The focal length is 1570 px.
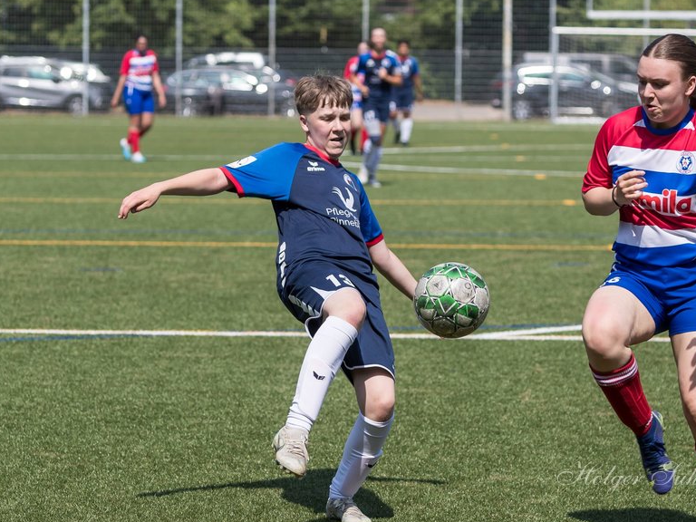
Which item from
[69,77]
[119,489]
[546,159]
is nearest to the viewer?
[119,489]

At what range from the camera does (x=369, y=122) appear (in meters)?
20.9

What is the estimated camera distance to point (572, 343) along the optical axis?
9335mm

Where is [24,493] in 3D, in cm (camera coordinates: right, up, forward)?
(-123, -88, 597)

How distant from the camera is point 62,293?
11.2 m

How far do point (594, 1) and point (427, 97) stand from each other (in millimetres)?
5521

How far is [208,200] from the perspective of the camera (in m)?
19.0

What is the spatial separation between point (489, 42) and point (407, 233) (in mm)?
31331

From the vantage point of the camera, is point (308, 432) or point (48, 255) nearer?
point (308, 432)

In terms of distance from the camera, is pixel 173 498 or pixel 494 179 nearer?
pixel 173 498

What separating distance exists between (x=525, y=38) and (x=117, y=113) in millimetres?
12229

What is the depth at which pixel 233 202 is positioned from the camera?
1868 cm

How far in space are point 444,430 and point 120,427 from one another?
147 cm

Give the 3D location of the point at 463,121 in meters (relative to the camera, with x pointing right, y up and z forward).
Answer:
(3.26, 3.93, 44.50)

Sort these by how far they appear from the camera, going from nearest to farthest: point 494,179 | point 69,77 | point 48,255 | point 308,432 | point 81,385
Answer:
point 308,432 < point 81,385 < point 48,255 < point 494,179 < point 69,77

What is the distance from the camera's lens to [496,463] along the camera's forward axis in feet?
21.4

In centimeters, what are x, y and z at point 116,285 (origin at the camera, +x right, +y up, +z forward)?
(-172, -18, 1166)

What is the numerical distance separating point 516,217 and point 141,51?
11.3m

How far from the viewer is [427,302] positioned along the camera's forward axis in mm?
5746

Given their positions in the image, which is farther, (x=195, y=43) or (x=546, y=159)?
(x=195, y=43)

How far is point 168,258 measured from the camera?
13.2m

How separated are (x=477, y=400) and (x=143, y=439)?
179cm

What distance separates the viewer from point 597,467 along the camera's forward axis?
21.3 ft
